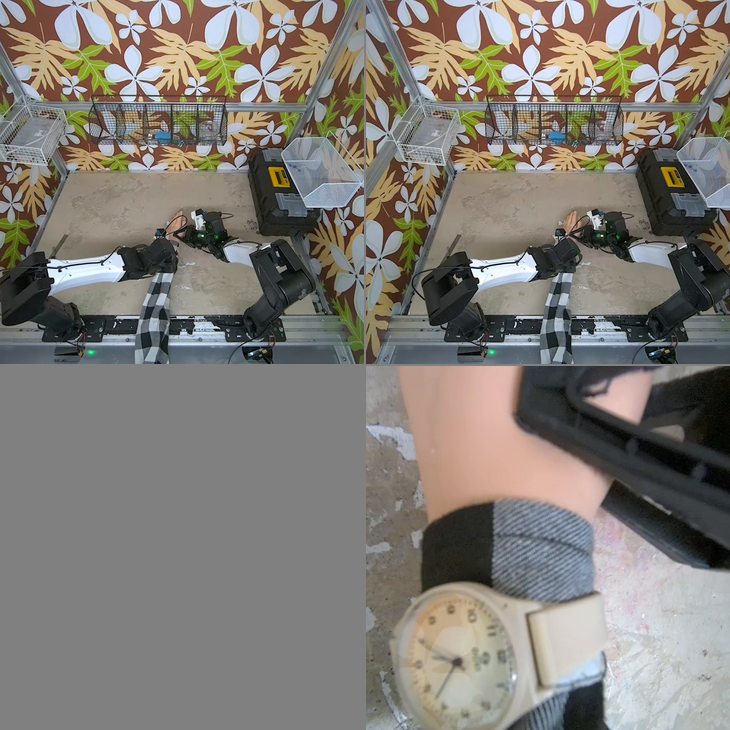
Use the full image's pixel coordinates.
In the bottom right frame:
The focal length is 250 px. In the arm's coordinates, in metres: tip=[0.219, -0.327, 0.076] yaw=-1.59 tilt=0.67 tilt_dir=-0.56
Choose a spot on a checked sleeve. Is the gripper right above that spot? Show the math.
Checked sleeve: pixel (534, 546)
Where the gripper would land: (481, 680)
Offset right in the picture ≈ -0.010 m (as if seen from straight overhead; perspective puts the point's pixel right of the landing spot)
Offset up in the picture ≈ 0.057 m
Picture right, in the arm's axes = (cos(yaw), sin(yaw)) = (cos(-1.59), sin(-1.59)) = (-0.019, -1.000)
Picture up, in the arm's axes = (-sin(yaw), cos(yaw)) = (1.000, -0.019)
Move = offset right * picture right + offset up * picture up = -0.010 * (-0.019, -1.000) + 0.057 * (1.000, -0.019) = (0.057, 0.009) m
Goal = tip + move = (0.219, -0.327) + (0.057, 0.009) = (0.276, -0.318) m
Distance to move = sqrt(0.057^2 + 0.009^2) = 0.058 m
Lined up (within 0.02 m)? 0.058 >= 0.02, so no
